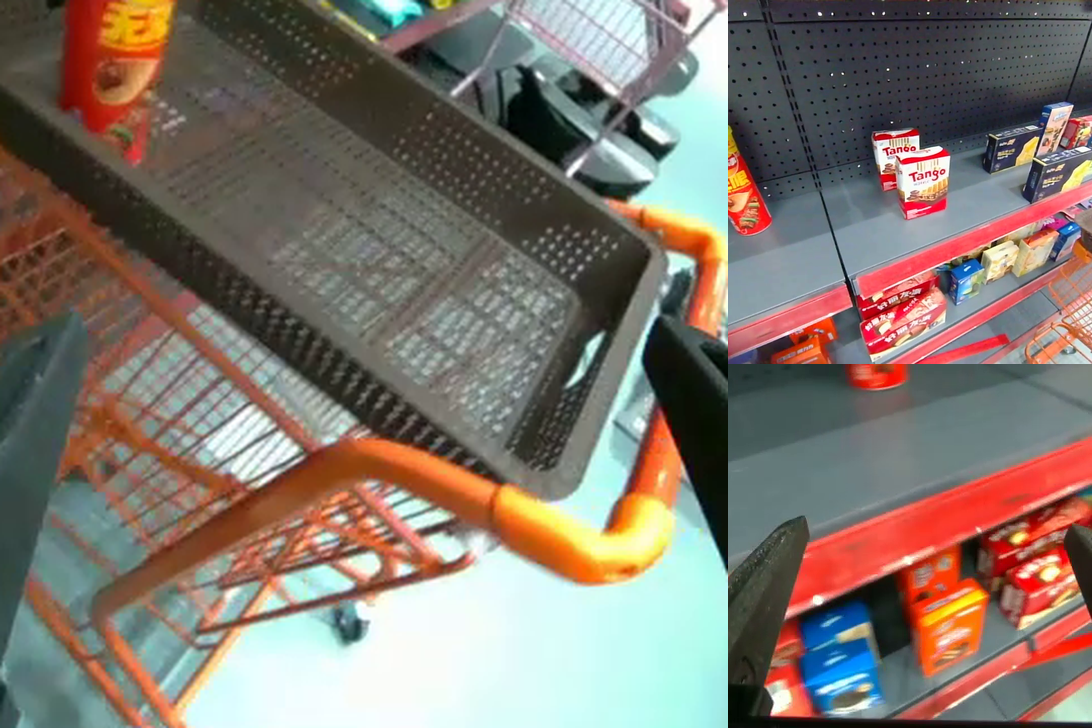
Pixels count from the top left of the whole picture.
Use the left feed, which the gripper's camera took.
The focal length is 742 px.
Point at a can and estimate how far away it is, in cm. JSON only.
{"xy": [120, 43], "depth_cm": 47.5}
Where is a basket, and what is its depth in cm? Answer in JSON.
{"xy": [367, 246], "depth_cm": 61.6}
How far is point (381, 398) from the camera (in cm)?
42.8
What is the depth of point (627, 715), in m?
1.30
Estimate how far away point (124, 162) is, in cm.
45.7
